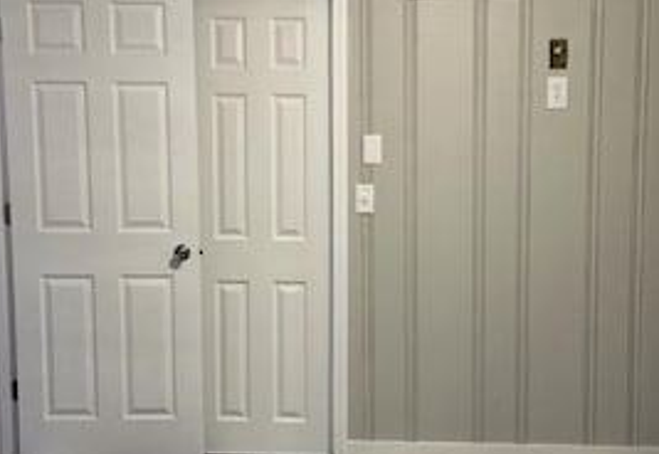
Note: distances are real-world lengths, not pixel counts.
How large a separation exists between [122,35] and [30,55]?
37 centimetres

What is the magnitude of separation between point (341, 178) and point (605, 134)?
1.08 metres

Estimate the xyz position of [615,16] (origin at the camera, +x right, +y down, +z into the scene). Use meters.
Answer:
(1.14, -0.84, 3.46)

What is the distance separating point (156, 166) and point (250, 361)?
3.03 feet

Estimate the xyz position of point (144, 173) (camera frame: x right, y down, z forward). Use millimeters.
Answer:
(-737, -213, 3653)

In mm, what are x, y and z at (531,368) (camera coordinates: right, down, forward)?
(847, 591, 3661)

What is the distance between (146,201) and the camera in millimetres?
3664

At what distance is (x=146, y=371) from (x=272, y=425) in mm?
588

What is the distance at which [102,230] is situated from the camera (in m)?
3.69

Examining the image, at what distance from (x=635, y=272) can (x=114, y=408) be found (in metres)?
2.21

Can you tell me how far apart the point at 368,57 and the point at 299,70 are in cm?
29

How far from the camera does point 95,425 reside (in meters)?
3.78

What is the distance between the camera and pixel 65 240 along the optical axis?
3.71 metres

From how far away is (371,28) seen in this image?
142 inches

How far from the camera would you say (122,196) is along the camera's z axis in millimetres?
3668

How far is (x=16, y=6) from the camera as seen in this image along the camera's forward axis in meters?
3.61

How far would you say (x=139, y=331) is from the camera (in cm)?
372

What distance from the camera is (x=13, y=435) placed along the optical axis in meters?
3.82
